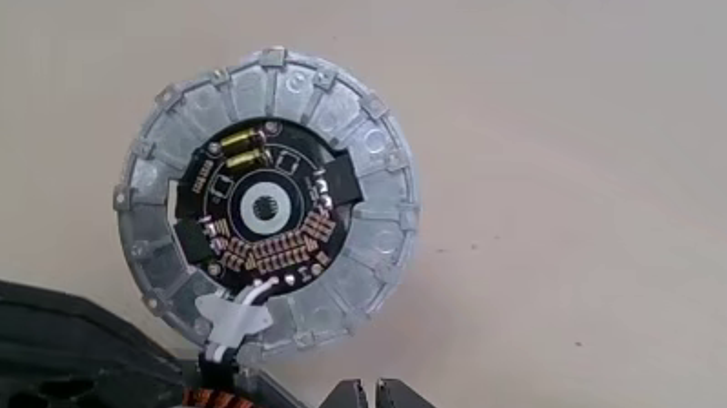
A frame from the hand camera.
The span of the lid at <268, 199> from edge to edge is 91 mm.
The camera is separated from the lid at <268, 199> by 212 mm.
